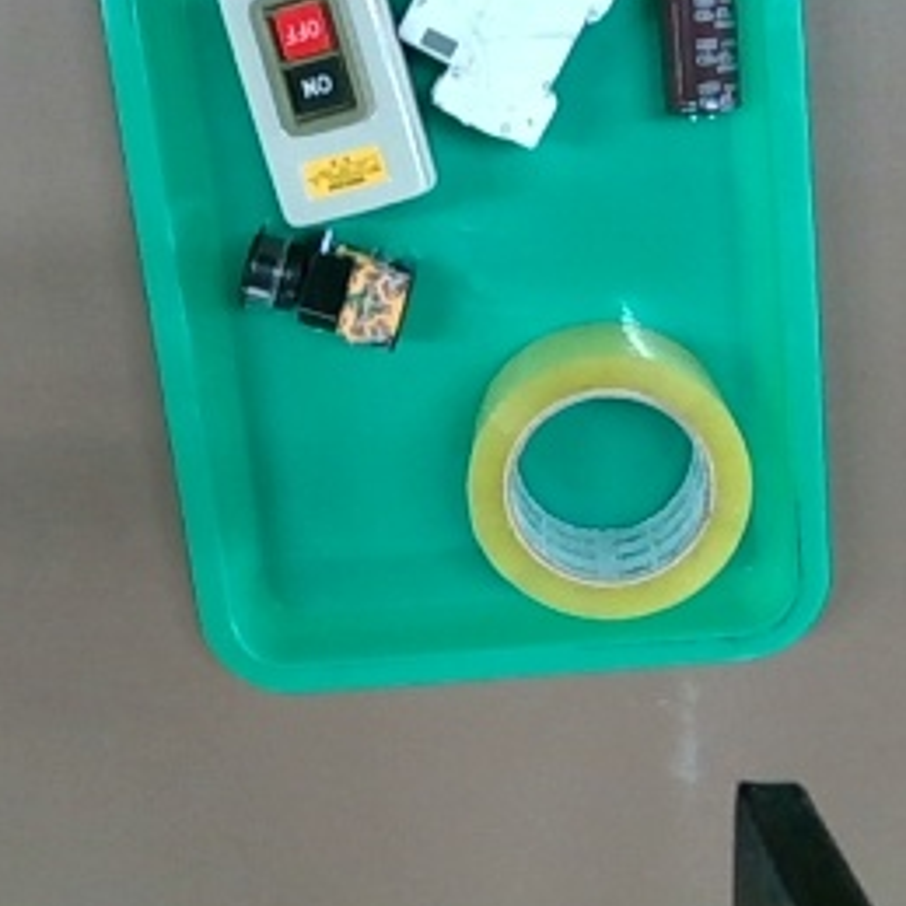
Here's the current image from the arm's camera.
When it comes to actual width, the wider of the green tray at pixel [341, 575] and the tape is the green tray.
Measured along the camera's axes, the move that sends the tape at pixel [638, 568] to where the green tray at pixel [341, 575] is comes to 0.123 metres left, 0.013 metres down and 0.050 metres forward.
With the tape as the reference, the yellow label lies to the left in the picture.
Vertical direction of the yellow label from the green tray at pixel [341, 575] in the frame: up
